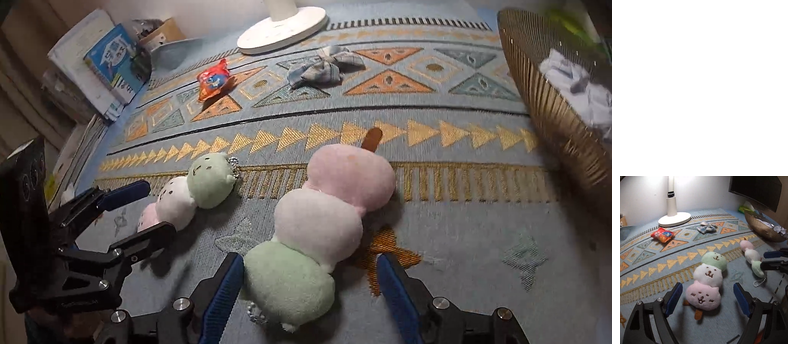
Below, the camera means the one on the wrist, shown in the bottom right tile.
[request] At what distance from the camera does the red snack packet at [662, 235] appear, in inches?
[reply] Roughly 7.8 inches.
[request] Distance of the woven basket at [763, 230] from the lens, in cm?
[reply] 21.7 centimetres.
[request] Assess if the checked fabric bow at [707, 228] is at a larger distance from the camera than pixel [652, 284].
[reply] yes
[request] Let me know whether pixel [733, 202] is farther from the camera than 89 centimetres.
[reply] no
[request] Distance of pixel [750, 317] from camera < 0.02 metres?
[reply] no
